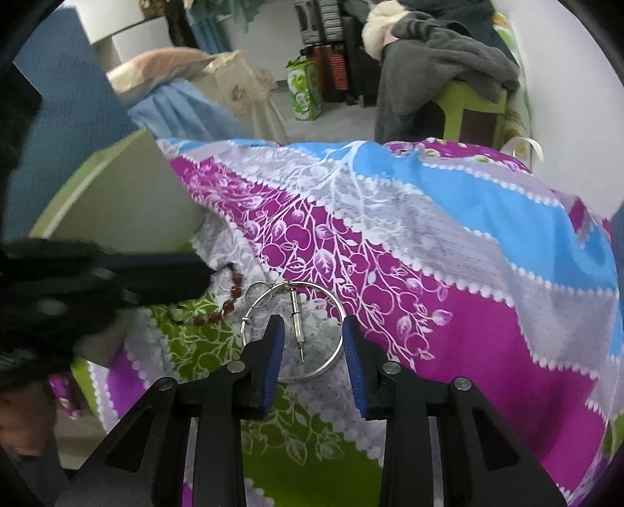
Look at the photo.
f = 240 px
**Tell which is farther away: the patterned cloth at x=429, y=254 or the point at x=471, y=373. Format: JSON**
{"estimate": "patterned cloth at x=429, y=254"}

**Tell which is farther away: the point at x=494, y=287 or the point at x=221, y=183. Format: JSON**
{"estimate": "point at x=221, y=183"}

**Tell which is farther away: the point at x=344, y=101 or the point at x=472, y=271. Format: JSON**
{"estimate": "point at x=344, y=101"}

**Tell which is farther away: the point at x=118, y=164 or the point at x=158, y=234. Format: JSON**
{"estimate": "point at x=158, y=234"}

